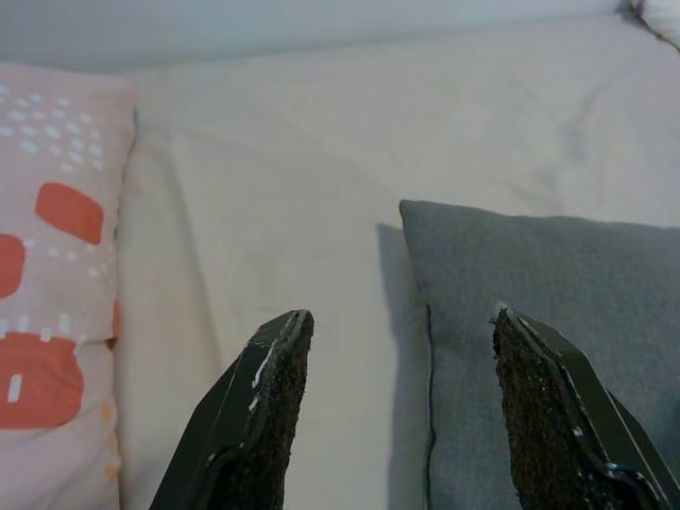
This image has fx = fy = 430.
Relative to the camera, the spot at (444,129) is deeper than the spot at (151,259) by 6.2 inches.
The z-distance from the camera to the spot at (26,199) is 14.0 inches.
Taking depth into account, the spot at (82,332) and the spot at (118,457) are 3.9 inches apart.
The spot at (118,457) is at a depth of 13.1 inches.
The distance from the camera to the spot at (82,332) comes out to 13.1 inches.
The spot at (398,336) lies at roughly 16.2 inches from the camera.
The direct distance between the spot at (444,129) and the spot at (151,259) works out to 16.3 inches.
